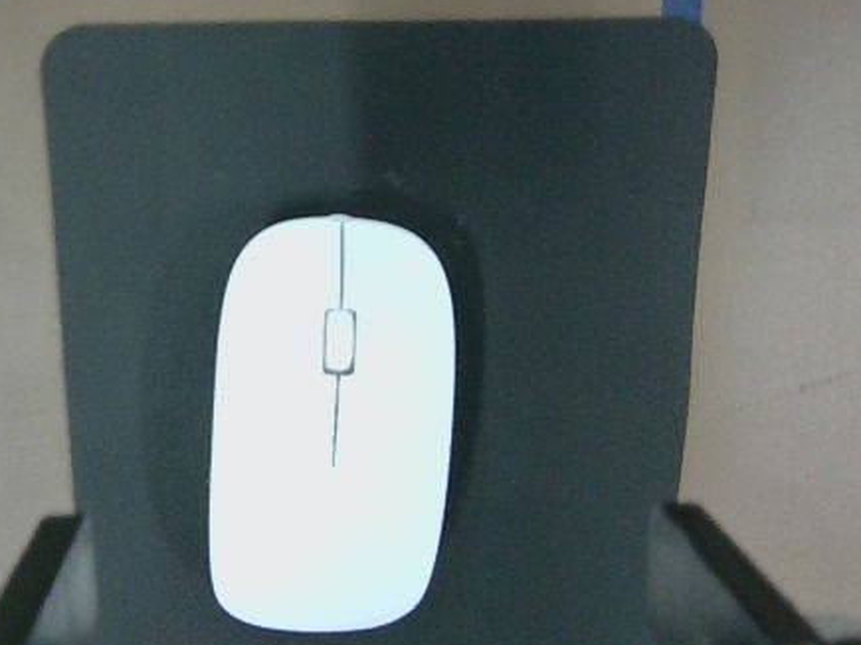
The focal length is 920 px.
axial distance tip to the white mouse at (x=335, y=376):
6 cm.
